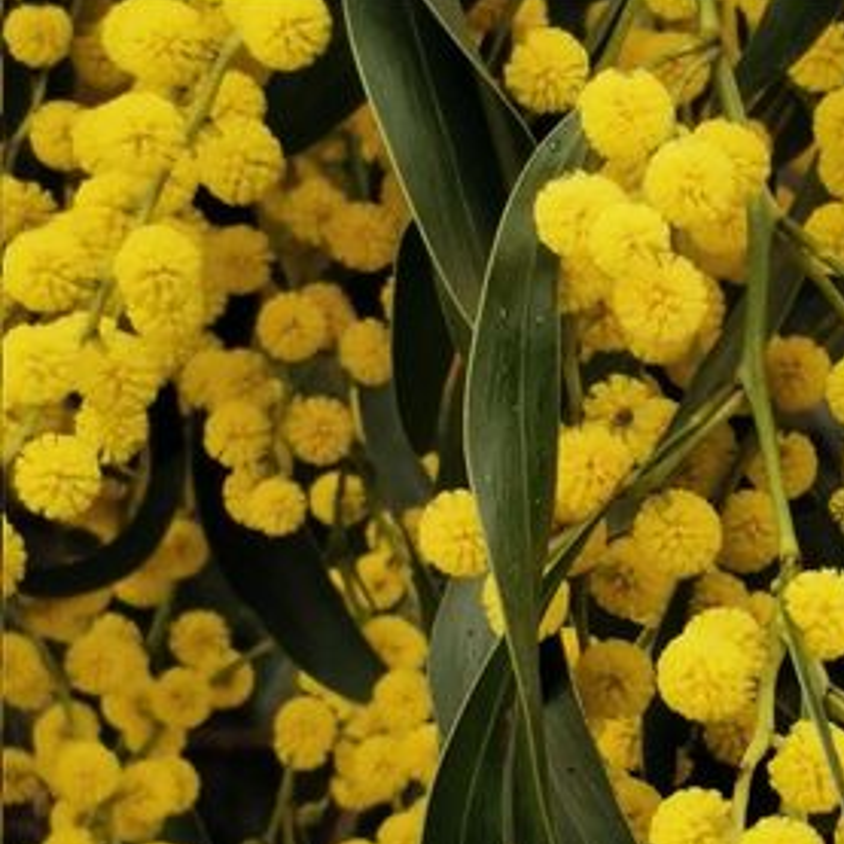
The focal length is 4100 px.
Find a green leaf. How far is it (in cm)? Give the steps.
Location: (516, 403)
Edges: (522, 696), (559, 123)
Apparent size = √((559 - 522)² + (696 - 123)²) = 574 px
True size ≈ 5.6 cm
Distance = focal length · true size / apparent size = 4100 · 5.6 / 574 = 40.0 cm
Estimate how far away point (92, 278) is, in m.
0.460
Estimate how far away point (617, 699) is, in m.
0.437
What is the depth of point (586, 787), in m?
0.418
